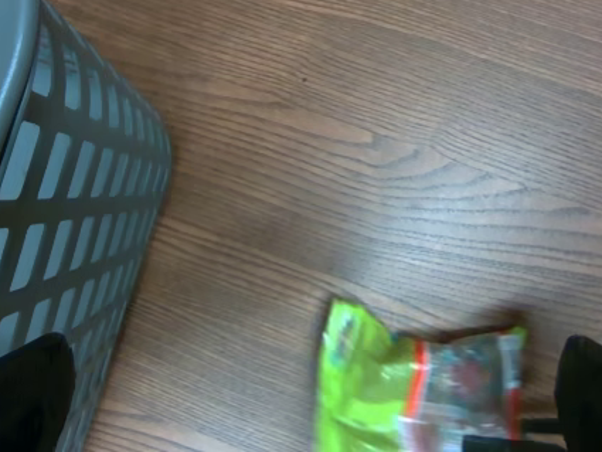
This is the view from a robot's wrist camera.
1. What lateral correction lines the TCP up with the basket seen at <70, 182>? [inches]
3.9 in left.
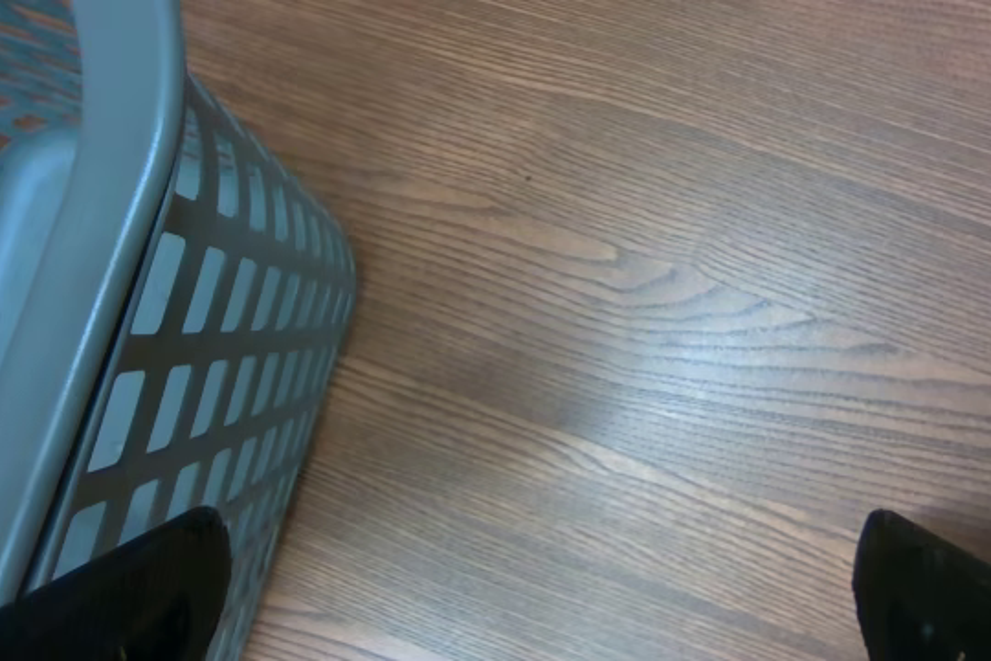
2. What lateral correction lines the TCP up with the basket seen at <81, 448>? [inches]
4.2 in left.
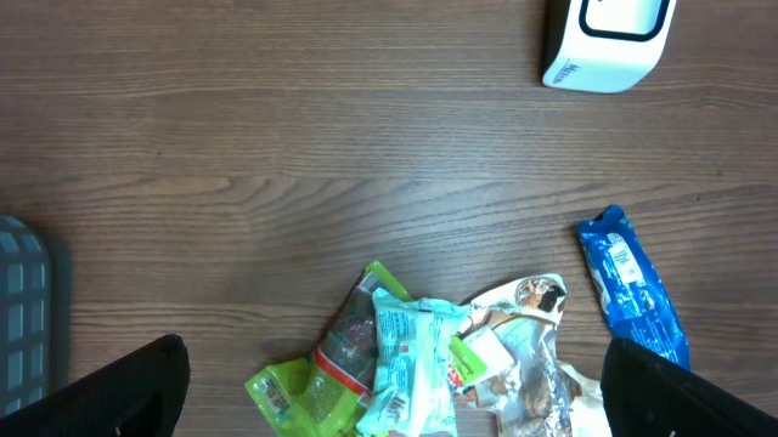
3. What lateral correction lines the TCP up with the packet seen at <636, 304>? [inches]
8.9 in right.
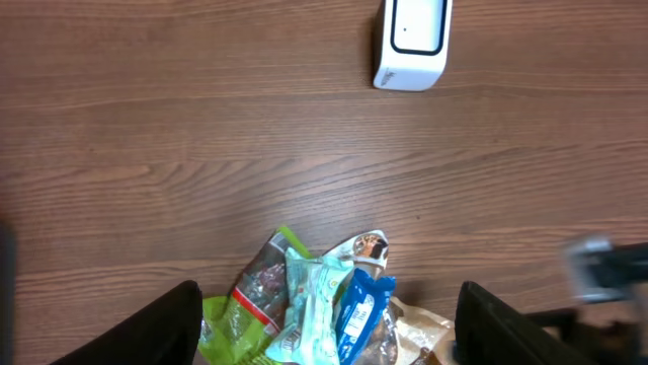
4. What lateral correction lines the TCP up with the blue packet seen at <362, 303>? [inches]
1.6 in right.
